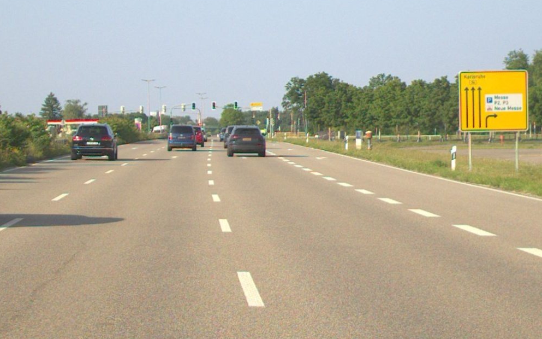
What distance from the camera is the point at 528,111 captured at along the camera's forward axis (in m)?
68.3

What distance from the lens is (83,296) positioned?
17.1m

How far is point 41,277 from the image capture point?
19.2 metres

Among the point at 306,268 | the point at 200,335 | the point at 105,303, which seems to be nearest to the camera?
the point at 200,335

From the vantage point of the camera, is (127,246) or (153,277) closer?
(153,277)

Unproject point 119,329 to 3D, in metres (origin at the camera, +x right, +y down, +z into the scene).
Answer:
(-1.17, 1.22, 14.42)

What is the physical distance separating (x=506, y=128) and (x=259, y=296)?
5175cm

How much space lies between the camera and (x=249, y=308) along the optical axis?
53.1ft

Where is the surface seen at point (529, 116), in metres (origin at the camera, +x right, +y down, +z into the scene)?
(9.47, -1.94, 68.36)

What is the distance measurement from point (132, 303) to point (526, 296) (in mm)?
3803

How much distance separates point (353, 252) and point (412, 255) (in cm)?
98

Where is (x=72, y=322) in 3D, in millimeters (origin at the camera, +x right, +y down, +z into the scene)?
(-1577, 1210, 14927)

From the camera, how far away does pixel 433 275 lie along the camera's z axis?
19885mm

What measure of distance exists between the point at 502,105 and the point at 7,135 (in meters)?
19.0

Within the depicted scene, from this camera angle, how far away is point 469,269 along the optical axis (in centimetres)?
2070

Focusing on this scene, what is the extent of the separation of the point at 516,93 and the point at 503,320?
176 ft

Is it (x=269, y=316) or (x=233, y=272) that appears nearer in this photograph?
(x=269, y=316)

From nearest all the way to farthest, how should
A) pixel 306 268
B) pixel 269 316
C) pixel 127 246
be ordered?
1. pixel 269 316
2. pixel 306 268
3. pixel 127 246

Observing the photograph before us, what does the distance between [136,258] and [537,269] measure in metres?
4.69

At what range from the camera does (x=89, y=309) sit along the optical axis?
1604 centimetres

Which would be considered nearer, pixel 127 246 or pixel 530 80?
pixel 127 246

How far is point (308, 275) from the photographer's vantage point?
19.8 m

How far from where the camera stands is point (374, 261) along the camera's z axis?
72.2ft
